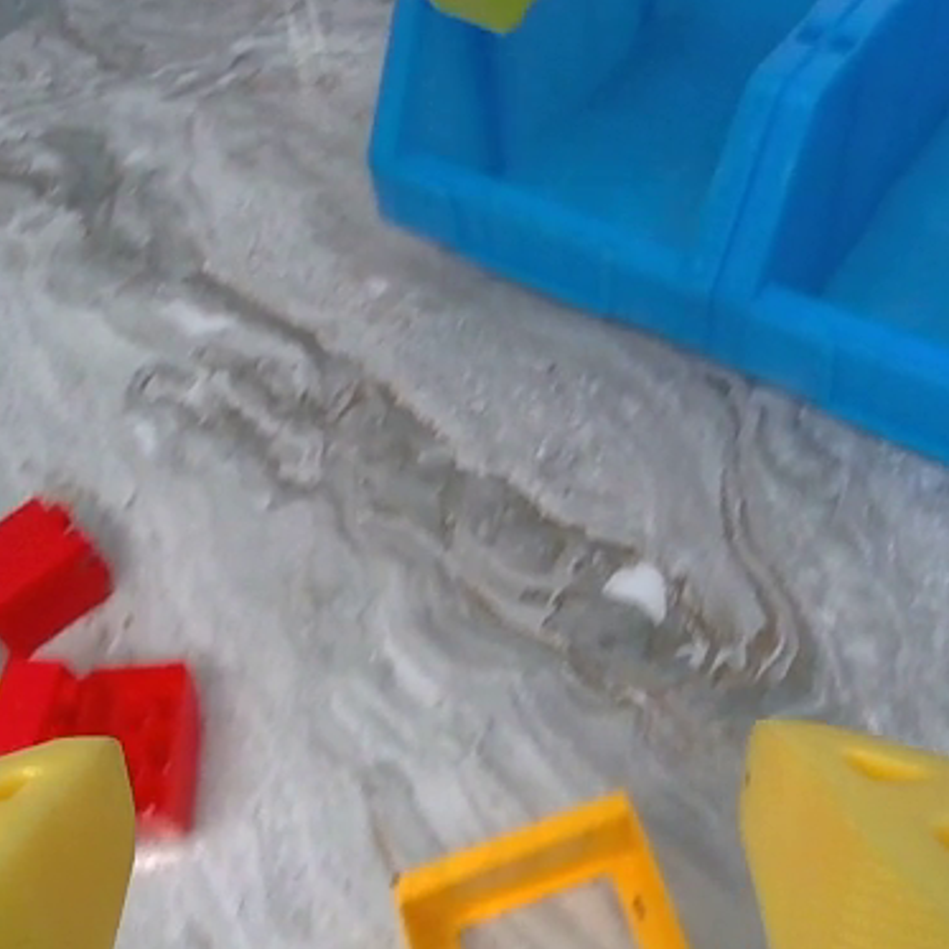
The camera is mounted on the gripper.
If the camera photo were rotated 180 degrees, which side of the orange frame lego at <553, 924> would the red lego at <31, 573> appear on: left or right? right
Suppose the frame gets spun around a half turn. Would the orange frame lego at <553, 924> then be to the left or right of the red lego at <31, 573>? left
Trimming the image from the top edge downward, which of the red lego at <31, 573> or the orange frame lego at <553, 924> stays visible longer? the orange frame lego
